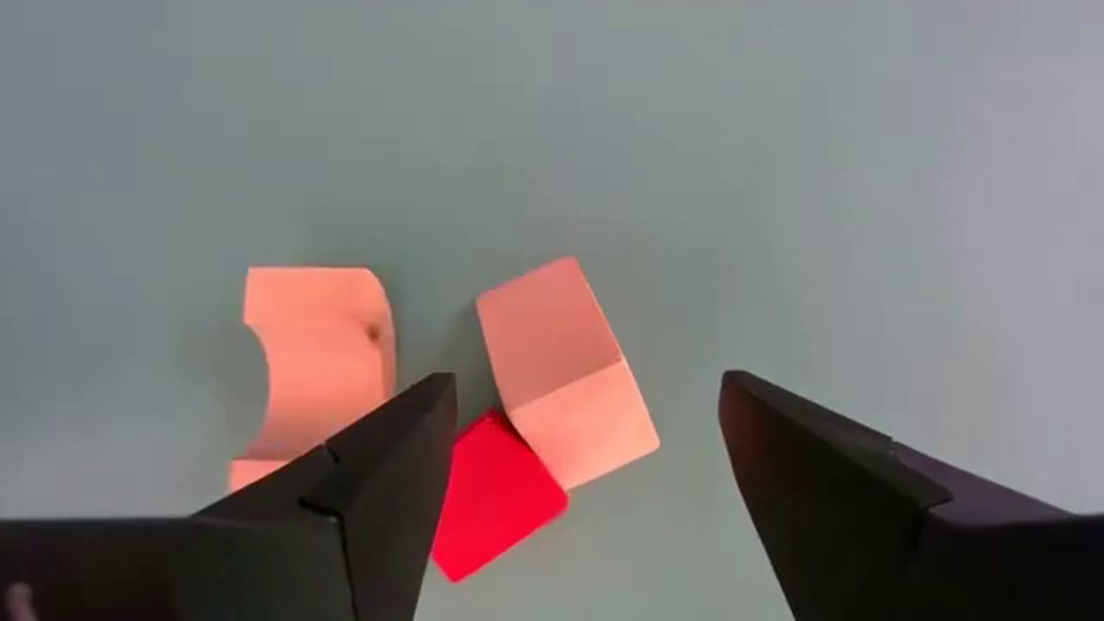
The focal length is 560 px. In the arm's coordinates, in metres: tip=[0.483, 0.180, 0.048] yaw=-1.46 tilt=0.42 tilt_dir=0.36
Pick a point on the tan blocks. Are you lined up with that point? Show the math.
Tan blocks: pixel (564, 370)
Where the gripper would land: (603, 391)
Gap right in the picture ≈ -0.009 m
Gap up in the picture ≈ 0.005 m
Picture right, in the arm's axes = (cos(yaw), sin(yaw)) = (cos(-1.46), sin(-1.46)) = (0.111, -0.994)
Picture up, in the arm's axes = (-sin(yaw), cos(yaw)) = (0.994, 0.111)
Move = gap right · picture right + gap up · picture up = -0.009 · (0.111, -0.994) + 0.005 · (0.994, 0.111) = (0.004, 0.010) m
Goal = tip + move = (0.483, 0.180) + (0.004, 0.010) = (0.487, 0.190) m
Distance to move = √(0.004² + 0.010²) = 0.011 m
Lined up (within 0.02 m)? 0.011 < 0.02, so yes
